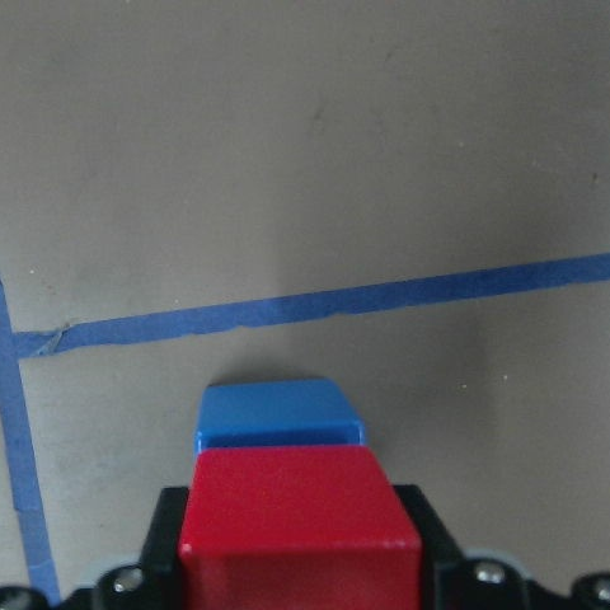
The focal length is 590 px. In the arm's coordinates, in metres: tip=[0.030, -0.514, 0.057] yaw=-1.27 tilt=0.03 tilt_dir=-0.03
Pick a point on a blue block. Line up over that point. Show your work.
Blue block: at (278, 413)
Going straight down, the gripper lands at: (290, 521)
Error right in the image: about -0.001 m
Error up in the image: about 0.023 m
Image right, in the arm's axes = (cos(yaw), sin(yaw)) = (cos(-1.27), sin(-1.27)) = (0.296, -0.955)
Image up, in the arm's axes = (-sin(yaw), cos(yaw)) = (0.955, 0.296)
Move = error right * image right + error up * image up = -0.001 * (0.296, -0.955) + 0.023 * (0.955, 0.296) = (0.022, 0.008) m
Target = tip + move = (0.030, -0.514) + (0.022, 0.008) = (0.052, -0.506) m
Length of the move = sqrt(0.022^2 + 0.008^2) = 0.023 m
Lined up already (within 0.02 m)? 0.023 >= 0.02, so no
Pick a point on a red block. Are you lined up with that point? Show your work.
Red block: at (294, 521)
Going straight down, the gripper lands at: (290, 521)
Error right in the image: about -0.001 m
Error up in the image: about 0.016 m
Image right, in the arm's axes = (cos(yaw), sin(yaw)) = (cos(-1.27), sin(-1.27)) = (0.296, -0.955)
Image up, in the arm's axes = (-sin(yaw), cos(yaw)) = (0.955, 0.296)
Move = error right * image right + error up * image up = -0.001 * (0.296, -0.955) + 0.016 * (0.955, 0.296) = (0.015, 0.006) m
Target = tip + move = (0.030, -0.514) + (0.015, 0.006) = (0.045, -0.508) m
Length of the move = sqrt(0.015^2 + 0.006^2) = 0.016 m
Lined up (within 0.02 m)? 0.016 < 0.02, so yes
